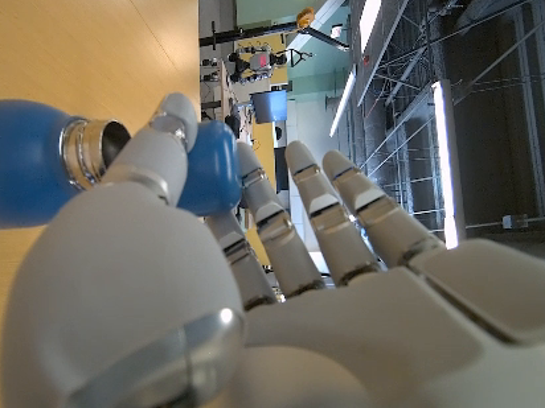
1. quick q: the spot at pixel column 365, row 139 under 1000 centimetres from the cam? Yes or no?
Yes
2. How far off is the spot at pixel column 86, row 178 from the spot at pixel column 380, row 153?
~624.7 centimetres
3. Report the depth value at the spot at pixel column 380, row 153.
I'd say 596.6 centimetres.
